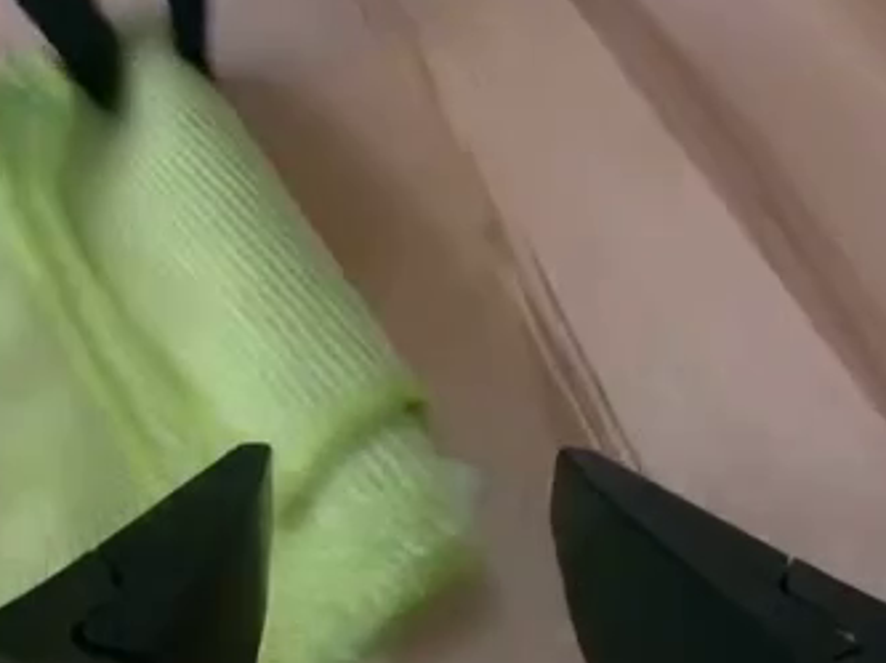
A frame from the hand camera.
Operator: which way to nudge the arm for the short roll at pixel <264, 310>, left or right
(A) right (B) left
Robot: B
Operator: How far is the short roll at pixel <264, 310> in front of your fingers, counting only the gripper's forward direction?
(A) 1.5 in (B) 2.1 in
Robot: A
